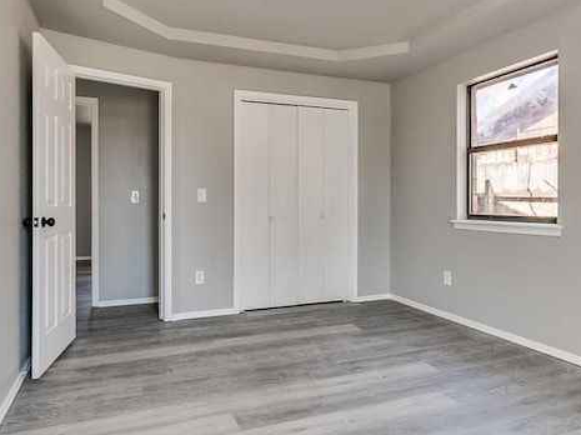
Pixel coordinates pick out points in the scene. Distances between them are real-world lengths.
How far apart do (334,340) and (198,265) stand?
1376 millimetres

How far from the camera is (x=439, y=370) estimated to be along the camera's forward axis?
2604 millimetres

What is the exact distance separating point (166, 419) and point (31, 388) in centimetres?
86

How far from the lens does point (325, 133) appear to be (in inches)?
166

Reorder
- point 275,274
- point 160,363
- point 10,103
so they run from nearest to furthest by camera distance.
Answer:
point 10,103 → point 160,363 → point 275,274

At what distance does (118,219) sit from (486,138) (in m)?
3.48

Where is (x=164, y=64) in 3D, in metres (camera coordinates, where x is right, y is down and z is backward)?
(-1.07, -1.30, -3.55)

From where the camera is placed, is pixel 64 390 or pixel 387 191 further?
pixel 387 191

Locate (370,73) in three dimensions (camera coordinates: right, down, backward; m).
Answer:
(0.77, -1.40, -4.06)

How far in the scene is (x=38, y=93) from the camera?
2.32 meters

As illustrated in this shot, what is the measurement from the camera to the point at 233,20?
10.0 ft

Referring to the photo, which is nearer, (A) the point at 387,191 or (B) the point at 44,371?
(B) the point at 44,371

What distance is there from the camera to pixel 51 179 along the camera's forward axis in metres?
2.57

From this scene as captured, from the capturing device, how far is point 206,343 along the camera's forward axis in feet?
10.2

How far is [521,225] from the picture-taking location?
9.85 ft

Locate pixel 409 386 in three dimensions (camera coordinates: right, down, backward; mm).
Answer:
(647, 918, -2381)

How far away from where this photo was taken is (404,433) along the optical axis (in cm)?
192

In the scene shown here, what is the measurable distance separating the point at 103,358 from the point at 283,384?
48.8 inches

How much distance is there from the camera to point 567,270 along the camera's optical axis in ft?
8.95

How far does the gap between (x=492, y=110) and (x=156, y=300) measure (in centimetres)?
359

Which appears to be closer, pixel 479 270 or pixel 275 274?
pixel 479 270

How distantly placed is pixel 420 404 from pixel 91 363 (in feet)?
6.47

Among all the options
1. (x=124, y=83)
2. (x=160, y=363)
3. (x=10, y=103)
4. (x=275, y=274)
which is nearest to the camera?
(x=10, y=103)
